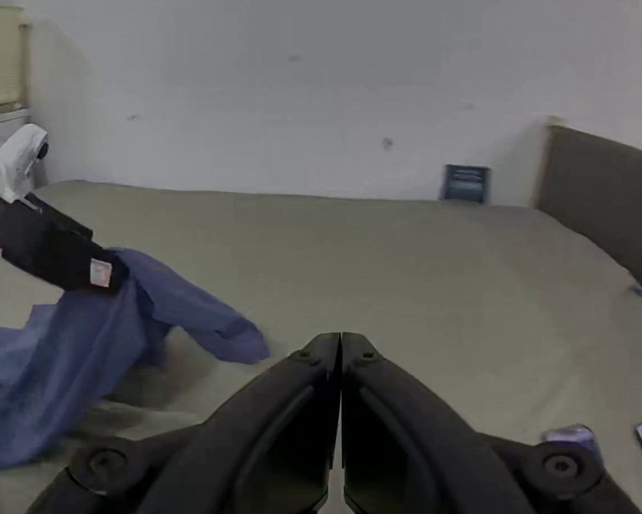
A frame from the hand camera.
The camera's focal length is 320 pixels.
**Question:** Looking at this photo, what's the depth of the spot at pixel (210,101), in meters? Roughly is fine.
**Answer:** 0.99m

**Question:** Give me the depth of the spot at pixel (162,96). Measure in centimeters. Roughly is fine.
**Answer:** 99cm

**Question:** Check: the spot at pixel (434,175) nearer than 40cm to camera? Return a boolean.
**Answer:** false

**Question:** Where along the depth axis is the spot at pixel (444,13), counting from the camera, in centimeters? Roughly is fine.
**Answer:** 78cm

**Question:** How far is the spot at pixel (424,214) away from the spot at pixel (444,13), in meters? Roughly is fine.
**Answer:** 0.68m

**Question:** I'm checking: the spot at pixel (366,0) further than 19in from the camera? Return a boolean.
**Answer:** true

